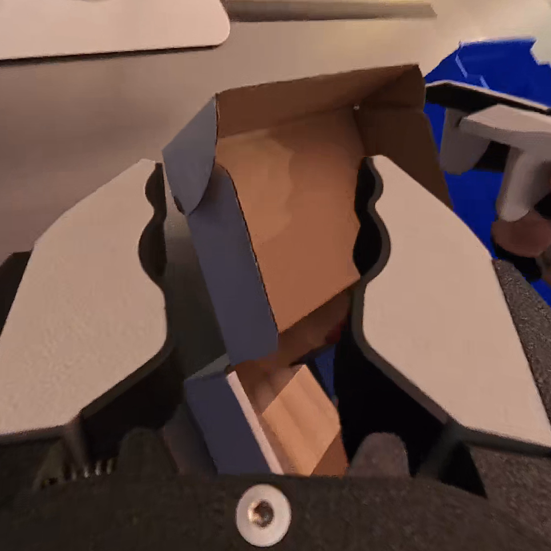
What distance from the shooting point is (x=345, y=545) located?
5.3cm

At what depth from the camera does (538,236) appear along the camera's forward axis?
291 mm

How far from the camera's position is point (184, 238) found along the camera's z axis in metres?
0.281

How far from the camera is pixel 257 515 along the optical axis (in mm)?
58

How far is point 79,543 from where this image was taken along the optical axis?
5.3 cm
